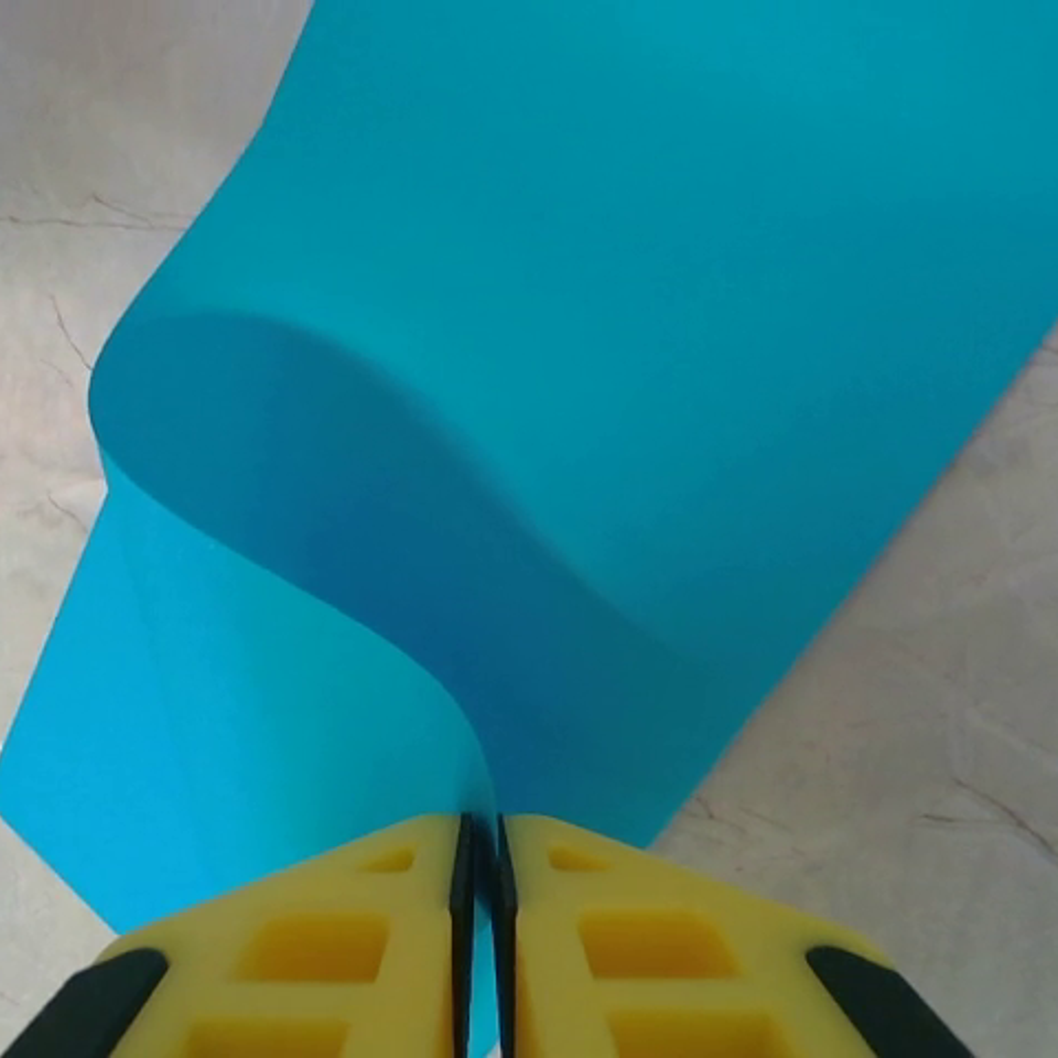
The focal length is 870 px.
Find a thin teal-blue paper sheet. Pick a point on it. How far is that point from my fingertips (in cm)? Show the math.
Where the fingertips would meet: pixel (481, 858), depth ~ 9.3 cm
Thin teal-blue paper sheet: pixel (578, 329), depth ~ 10.1 cm
Forward = object depth - fingertip depth = 10.1 - 9.3 = 0.8 cm
Right of the fingertips ~ 1.1 cm
Down from the fingertips ~ -5.9 cm
Distance = sqrt(forward**2 + right**2 + down**2) = sqrt(0.8**2 + 1.1**2 + (-5.9)**2) = 6.1 cm
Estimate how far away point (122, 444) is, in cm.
13.2
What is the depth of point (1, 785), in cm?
15.2
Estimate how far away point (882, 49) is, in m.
0.09
